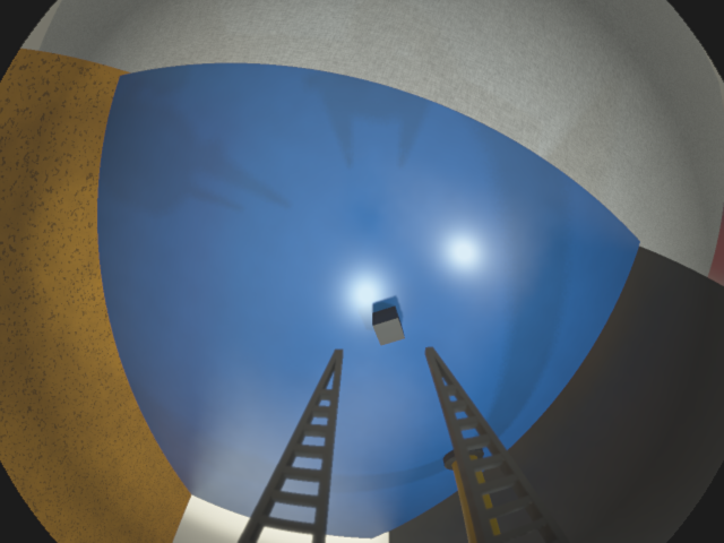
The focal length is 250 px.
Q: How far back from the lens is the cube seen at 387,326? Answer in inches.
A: 11 inches.
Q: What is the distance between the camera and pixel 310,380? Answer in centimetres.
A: Roughly 34 centimetres from the viewpoint.
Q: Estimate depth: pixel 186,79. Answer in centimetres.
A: The camera is 20 centimetres from pixel 186,79.
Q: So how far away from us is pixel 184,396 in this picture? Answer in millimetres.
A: Pixel 184,396 sits about 377 millimetres away.
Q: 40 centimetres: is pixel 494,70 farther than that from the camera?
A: Yes.
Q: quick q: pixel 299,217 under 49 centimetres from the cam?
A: Yes.
